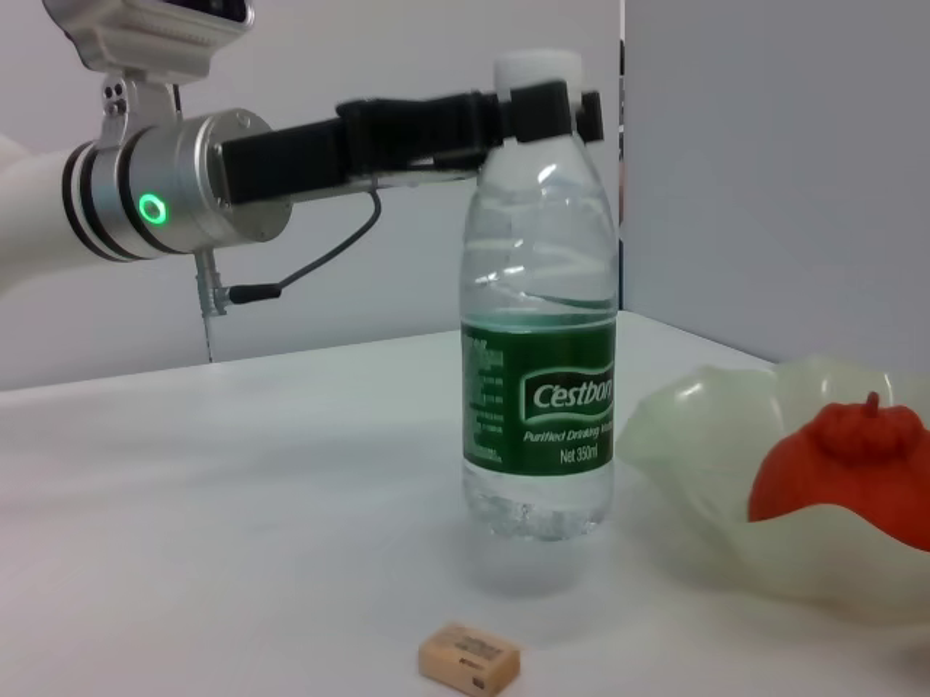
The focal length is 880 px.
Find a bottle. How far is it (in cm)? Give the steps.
Pixel: (541, 275)
Opposite edges: (539, 141), (539, 537)
Size in pixels = 537 - 141 = 396 px
Actual size ≈ 14.9 cm
Distance from the camera = focal length · actual size / size in pixels = 880 · 14.9 / 396 = 33.1 cm
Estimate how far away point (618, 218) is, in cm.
87.3
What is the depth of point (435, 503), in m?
0.475
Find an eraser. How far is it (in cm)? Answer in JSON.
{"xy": [467, 659], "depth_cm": 32.0}
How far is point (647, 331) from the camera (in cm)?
81.4
